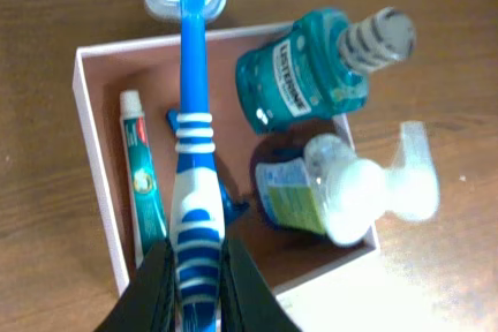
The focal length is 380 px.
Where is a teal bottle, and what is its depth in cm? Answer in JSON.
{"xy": [301, 76], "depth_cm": 27.3}
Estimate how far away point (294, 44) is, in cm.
27.6
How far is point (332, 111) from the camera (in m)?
0.262
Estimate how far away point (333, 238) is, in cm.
27.3
